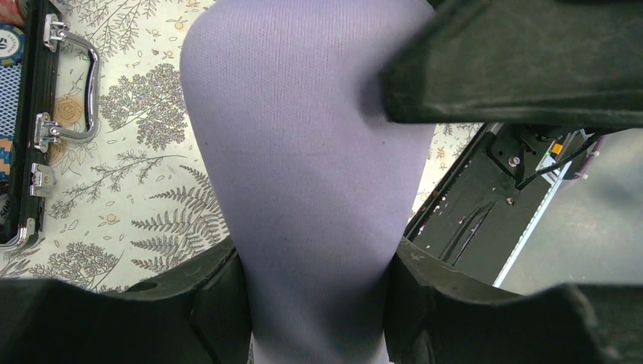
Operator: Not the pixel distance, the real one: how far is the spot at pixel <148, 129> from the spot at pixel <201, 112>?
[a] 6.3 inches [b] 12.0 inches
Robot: b
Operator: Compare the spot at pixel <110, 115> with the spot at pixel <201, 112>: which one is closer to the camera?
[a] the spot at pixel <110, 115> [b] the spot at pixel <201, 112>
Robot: b
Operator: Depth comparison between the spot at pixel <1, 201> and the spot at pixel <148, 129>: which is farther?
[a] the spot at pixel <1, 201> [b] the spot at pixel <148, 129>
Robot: b
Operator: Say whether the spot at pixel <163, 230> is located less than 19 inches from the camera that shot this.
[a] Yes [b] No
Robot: a
